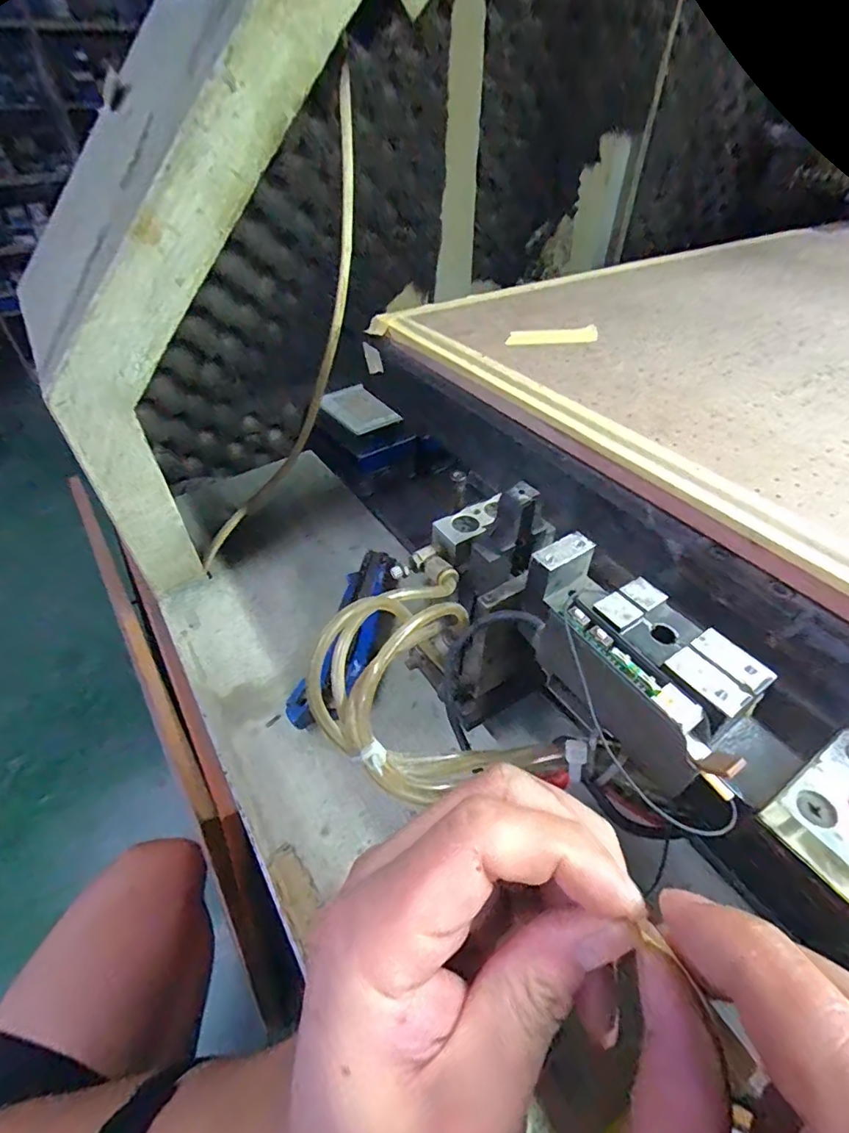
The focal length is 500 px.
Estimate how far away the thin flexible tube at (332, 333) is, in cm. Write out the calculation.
Opposite edges: (348, 65), (208, 573)
Actual span ≈ 38.8 cm
Span in the image = √((348 - 208)² + (573 - 65)²) = 527 px
Depth = focal length · actual span / span in the image = 500 · 38.8 / 527 = 36.8 cm
